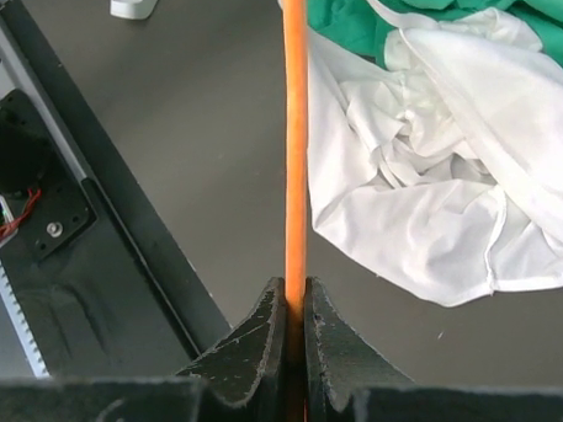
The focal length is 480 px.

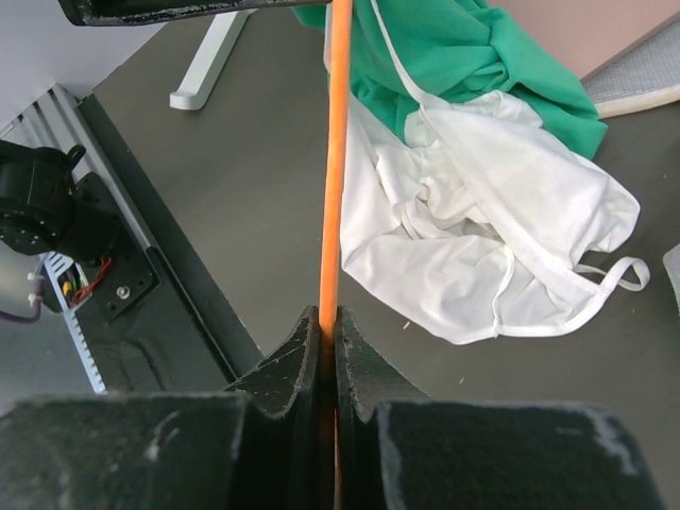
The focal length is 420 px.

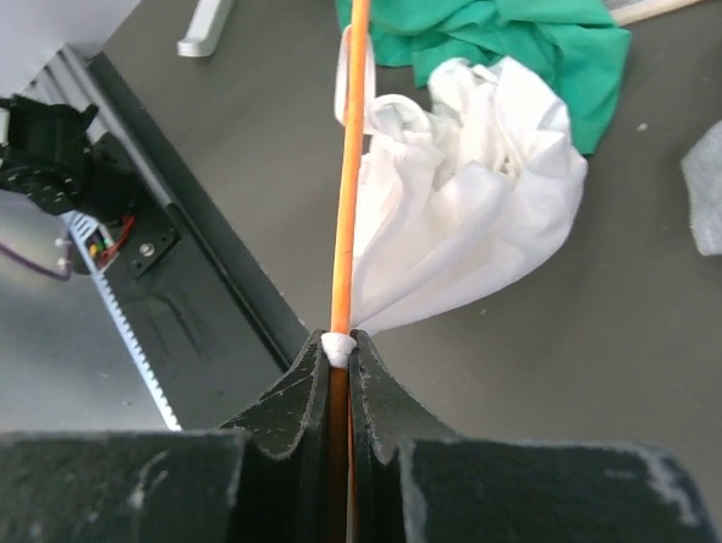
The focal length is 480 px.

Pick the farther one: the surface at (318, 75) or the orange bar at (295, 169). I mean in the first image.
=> the surface at (318, 75)
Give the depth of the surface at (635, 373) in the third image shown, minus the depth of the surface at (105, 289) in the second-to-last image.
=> -13.2 centimetres
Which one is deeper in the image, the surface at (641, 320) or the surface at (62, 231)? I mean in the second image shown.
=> the surface at (62, 231)
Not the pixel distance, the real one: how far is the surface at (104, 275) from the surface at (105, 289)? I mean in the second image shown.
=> 1.6 centimetres
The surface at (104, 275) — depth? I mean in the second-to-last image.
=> 45.8 centimetres
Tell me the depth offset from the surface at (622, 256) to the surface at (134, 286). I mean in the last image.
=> 16.6 centimetres
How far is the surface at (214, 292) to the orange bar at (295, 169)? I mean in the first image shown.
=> 28.6 centimetres
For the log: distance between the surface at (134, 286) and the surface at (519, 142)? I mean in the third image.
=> 40.6 centimetres
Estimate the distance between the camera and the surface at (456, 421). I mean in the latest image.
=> 35.9 centimetres
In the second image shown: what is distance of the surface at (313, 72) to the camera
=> 46.9 centimetres
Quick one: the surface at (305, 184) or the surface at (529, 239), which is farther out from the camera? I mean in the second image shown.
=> the surface at (305, 184)
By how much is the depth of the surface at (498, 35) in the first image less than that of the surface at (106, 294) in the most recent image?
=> 19.3 centimetres
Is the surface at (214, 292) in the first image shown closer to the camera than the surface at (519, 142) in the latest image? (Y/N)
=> N
